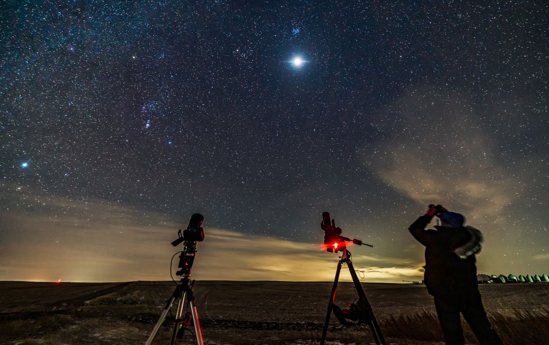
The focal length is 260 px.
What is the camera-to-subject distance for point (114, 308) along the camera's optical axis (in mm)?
14727

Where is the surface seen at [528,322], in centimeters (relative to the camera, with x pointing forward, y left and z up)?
(615, -598, -352)

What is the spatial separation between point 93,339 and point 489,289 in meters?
39.8

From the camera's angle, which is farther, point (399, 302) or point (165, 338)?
point (399, 302)

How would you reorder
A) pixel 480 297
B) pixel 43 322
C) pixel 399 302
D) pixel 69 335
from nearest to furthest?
pixel 480 297
pixel 69 335
pixel 43 322
pixel 399 302

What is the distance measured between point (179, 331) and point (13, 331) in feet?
24.0

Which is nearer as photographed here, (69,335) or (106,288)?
(69,335)

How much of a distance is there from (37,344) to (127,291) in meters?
22.2

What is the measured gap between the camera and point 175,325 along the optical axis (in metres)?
3.50

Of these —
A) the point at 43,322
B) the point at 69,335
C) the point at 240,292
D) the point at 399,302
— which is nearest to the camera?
the point at 69,335

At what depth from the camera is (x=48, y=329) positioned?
765 centimetres

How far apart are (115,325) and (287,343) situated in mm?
6242

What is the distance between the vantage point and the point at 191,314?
364 centimetres

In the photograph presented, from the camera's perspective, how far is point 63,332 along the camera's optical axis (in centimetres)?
731

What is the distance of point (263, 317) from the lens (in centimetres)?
1234

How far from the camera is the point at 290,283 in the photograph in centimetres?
5625

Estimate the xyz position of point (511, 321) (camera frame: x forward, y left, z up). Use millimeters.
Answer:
(6219, -5632, -3548)

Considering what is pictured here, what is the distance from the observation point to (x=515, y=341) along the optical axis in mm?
5457

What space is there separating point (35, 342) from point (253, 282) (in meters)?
58.8

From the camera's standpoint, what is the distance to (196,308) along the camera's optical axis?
16875mm

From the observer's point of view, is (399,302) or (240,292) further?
(240,292)

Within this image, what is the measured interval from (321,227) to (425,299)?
91.4 ft

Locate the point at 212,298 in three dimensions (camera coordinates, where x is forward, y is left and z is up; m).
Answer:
(23.33, 5.53, -11.23)
